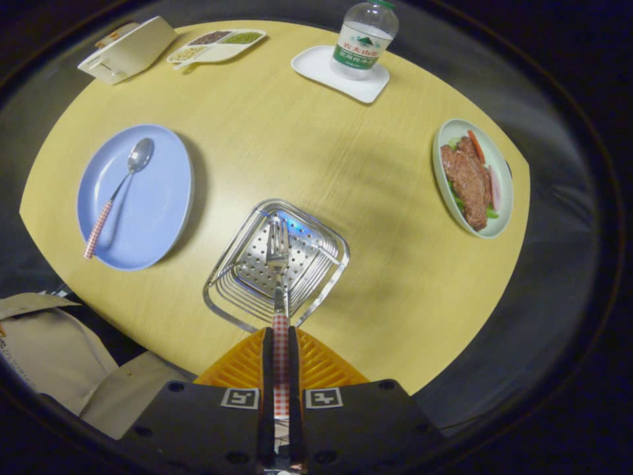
Guess how far the pale wood table at x=267, y=145 is from the lens. Give it in centimeters.
23.8 cm
Give me the range from the camera to the spot at x=241, y=181. Give it in centimeters.
23.8 cm
How far is the spot at x=287, y=167 from me, looking through this camera, in centimeters?
24.4 cm
In this picture, how far from the camera is the spot at x=153, y=190, in centimeters?
21.3 cm
